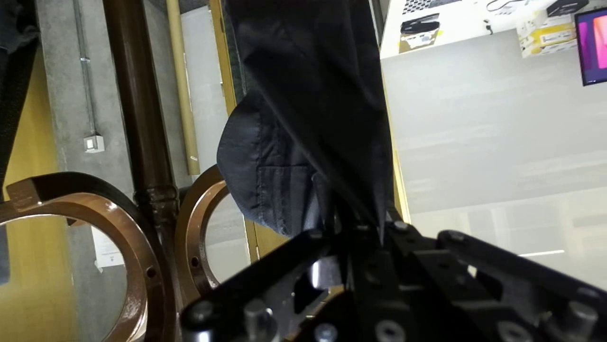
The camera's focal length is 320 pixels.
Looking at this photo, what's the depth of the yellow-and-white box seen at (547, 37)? Its depth is about 1.81 m.
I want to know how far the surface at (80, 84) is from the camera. Approximately 1.99 m.
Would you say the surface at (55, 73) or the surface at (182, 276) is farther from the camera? The surface at (55, 73).
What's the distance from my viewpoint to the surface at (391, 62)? Looks like 2.16 m.
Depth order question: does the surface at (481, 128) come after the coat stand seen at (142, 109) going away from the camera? Yep
